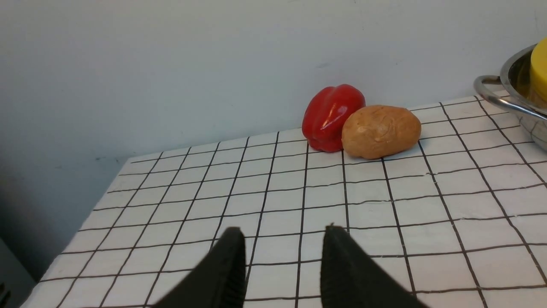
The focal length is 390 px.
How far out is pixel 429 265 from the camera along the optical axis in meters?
0.329

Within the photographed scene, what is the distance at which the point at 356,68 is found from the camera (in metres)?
0.535

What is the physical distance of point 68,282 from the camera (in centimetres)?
40.7

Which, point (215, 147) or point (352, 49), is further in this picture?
point (215, 147)

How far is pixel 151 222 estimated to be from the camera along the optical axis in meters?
0.470

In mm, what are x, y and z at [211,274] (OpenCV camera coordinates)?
(-14, 25, 85)

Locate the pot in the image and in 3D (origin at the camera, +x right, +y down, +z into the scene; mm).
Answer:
(512, 106), at (228, -50, 373)

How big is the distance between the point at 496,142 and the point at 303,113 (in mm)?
252

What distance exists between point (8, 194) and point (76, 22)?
350mm

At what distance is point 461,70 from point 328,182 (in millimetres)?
257

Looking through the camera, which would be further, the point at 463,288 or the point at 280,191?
the point at 280,191

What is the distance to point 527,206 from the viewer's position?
0.360 metres

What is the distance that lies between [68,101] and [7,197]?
0.242 metres

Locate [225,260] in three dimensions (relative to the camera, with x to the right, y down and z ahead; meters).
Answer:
(-0.012, 0.024, 0.091)

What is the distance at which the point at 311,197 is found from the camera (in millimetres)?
443

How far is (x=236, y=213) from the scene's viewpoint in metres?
0.449

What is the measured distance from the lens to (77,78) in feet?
1.811
